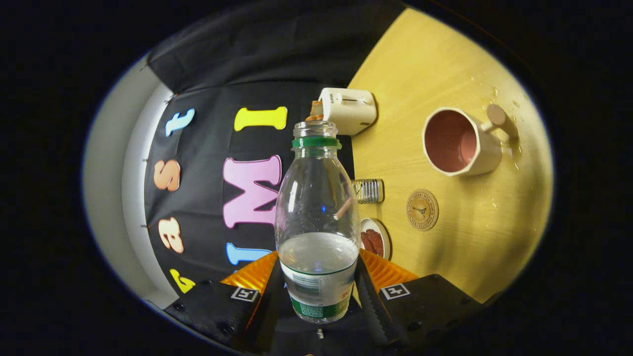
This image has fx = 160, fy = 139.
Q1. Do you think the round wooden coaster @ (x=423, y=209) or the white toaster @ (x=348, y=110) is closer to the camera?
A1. the round wooden coaster

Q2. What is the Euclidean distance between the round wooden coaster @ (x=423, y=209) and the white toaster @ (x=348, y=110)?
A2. ~13.5 inches

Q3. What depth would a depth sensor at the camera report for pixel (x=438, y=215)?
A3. ~9.9 inches

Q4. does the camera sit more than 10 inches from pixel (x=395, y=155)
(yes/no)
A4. yes

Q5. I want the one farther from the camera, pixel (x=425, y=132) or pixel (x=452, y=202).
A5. pixel (x=452, y=202)

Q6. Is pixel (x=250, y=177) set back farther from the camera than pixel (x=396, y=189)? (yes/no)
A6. yes

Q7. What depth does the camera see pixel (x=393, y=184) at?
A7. ~16.2 inches

